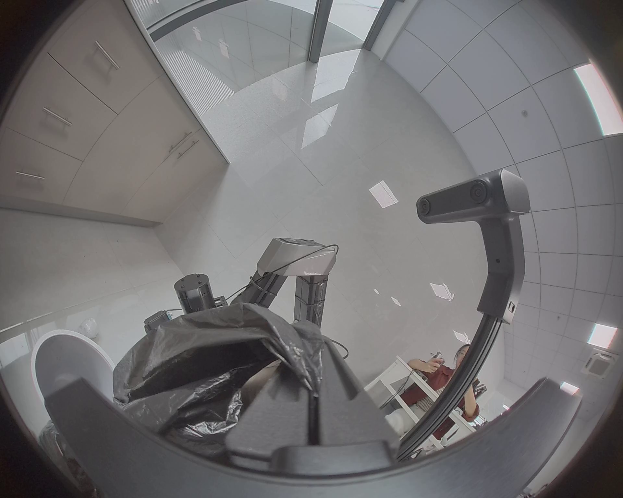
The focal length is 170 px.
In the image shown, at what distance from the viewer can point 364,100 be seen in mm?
1185

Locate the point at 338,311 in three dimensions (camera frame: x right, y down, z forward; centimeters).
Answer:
(20.7, 46.3, 121.5)

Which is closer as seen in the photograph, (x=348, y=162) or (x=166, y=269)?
(x=166, y=269)

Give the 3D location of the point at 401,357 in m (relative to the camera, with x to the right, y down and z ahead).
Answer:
(0.871, 1.037, 1.329)

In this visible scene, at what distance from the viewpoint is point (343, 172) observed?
1176 millimetres

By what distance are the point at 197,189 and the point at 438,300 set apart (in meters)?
2.27

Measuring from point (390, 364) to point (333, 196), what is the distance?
5.240 feet

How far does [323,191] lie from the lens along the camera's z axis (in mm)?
1159

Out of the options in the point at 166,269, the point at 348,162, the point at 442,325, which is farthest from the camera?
the point at 442,325

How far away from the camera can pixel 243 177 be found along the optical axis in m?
1.07

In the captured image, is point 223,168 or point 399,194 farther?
point 399,194

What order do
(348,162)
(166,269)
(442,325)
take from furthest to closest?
(442,325), (348,162), (166,269)

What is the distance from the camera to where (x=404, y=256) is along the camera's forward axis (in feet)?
4.18

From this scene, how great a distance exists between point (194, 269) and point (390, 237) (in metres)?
1.49

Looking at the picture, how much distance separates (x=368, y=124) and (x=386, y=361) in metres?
2.13

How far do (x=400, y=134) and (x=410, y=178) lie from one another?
440 millimetres

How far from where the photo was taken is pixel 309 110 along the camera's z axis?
1.12 m

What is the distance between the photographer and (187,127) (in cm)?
56.7

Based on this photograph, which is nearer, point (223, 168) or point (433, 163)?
point (223, 168)

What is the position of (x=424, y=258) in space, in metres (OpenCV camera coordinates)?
(0.997, 0.076, 1.307)

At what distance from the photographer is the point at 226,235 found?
3.520 ft

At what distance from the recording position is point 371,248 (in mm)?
1227

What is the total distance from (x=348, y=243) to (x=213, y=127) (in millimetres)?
1390
